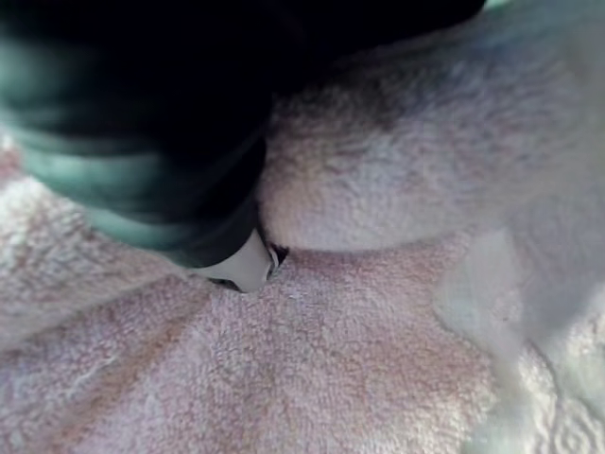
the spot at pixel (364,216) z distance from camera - 9 cm
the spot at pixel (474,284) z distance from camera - 11 cm
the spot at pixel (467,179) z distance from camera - 9 cm
